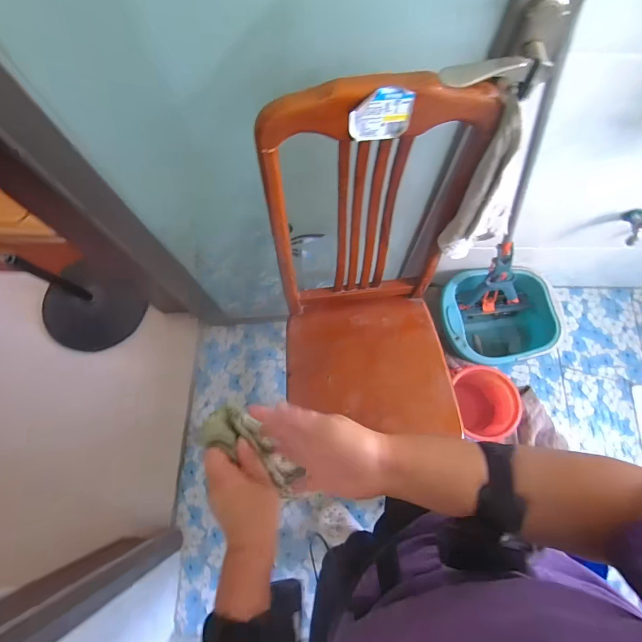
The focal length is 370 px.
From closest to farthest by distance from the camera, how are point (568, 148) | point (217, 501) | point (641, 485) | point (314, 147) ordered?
point (641, 485) → point (217, 501) → point (314, 147) → point (568, 148)

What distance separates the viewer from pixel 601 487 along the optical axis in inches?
11.15

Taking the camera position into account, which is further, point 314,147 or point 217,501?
point 314,147

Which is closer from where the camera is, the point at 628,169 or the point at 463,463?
the point at 463,463

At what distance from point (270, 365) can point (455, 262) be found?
74.4 centimetres

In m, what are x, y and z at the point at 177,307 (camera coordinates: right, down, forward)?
(-0.527, -0.048, 1.370)

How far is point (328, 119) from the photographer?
1.556 ft

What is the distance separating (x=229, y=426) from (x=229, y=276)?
98.4 centimetres

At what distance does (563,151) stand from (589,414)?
35.04 inches

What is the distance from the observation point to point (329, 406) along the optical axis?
88.2 cm

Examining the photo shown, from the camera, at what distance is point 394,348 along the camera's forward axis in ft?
3.041

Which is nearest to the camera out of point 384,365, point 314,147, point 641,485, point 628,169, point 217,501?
point 641,485

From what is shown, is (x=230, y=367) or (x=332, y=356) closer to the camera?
(x=332, y=356)

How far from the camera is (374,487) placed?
33.6 centimetres

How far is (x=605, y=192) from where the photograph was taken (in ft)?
4.018

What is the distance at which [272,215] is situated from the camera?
633 mm

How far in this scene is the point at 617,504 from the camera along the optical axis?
280mm

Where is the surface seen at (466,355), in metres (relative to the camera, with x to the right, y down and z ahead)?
(0.462, 0.110, 1.186)

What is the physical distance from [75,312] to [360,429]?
1.382m

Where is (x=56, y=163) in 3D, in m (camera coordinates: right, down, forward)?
(-0.407, -0.243, 0.575)

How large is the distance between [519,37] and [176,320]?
1.312 meters

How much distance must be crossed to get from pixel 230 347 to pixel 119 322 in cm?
44.0

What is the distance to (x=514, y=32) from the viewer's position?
421 millimetres
